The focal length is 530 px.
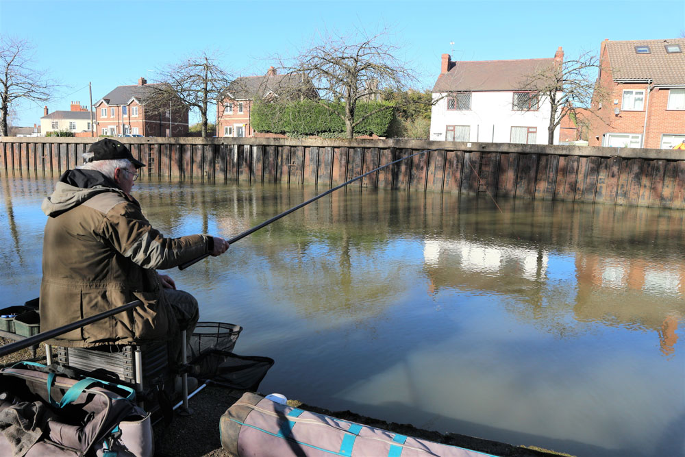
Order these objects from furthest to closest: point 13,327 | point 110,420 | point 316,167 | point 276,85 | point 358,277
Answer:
point 276,85, point 316,167, point 358,277, point 13,327, point 110,420

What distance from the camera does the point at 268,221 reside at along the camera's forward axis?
381 cm

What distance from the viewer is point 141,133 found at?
209ft

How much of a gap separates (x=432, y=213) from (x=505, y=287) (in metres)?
5.77

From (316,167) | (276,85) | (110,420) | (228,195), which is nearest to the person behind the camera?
(110,420)

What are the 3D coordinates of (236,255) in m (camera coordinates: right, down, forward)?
(-1.56, 0.39, 7.74)

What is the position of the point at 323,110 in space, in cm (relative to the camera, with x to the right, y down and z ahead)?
(-105, -657, 2930)

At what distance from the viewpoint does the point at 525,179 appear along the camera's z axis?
15.4 meters

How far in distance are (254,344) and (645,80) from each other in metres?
32.0

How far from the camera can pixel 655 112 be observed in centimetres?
2922

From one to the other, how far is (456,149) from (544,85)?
52.1 feet

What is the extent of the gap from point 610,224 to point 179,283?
906 cm

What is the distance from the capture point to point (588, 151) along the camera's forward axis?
1468 centimetres

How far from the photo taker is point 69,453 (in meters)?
2.22

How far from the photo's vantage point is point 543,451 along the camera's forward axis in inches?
114

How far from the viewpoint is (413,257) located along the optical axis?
25.3ft

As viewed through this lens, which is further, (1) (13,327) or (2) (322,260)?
(2) (322,260)

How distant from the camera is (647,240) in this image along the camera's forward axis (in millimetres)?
9430

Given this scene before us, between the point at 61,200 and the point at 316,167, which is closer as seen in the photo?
the point at 61,200

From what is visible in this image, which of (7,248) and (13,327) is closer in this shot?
(13,327)

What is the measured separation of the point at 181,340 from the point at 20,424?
0.89 m

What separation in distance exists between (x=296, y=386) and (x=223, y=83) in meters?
28.6

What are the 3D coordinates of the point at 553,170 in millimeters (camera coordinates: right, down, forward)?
(6064, -1676, 15125)
